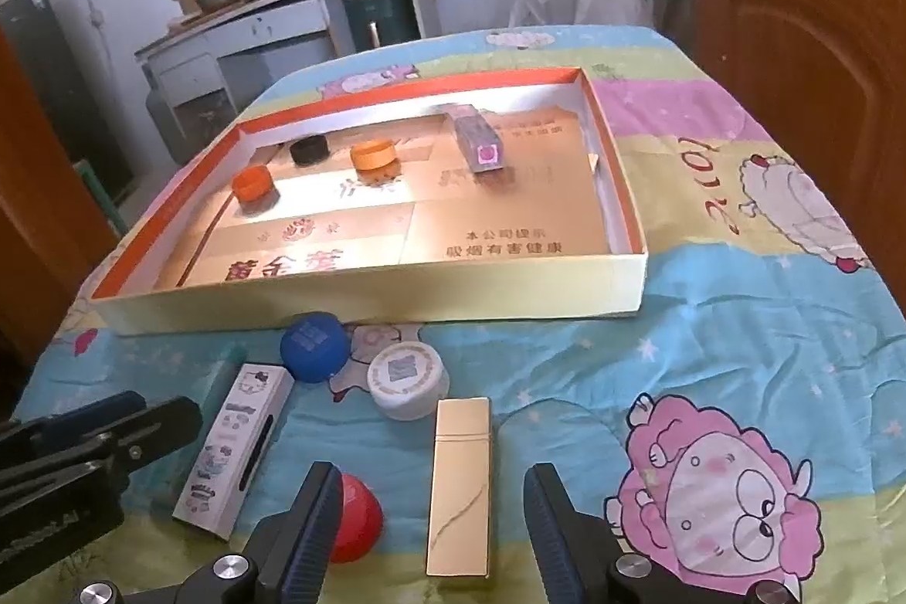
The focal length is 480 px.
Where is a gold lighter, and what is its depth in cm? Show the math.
Position in the image: (459, 485)
Edge pixels: (431, 488), (493, 488)
Apparent size = 493 - 431 = 62 px
Physical size ~ 1.9 cm
Depth = focal length * physical size / apparent size = 480 * 1.9 / 62 = 14.7 cm
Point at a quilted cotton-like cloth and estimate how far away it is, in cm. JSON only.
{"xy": [715, 362], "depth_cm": 16.4}
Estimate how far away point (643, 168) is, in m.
0.256
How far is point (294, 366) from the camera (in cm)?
19.6
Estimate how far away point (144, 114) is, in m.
2.136
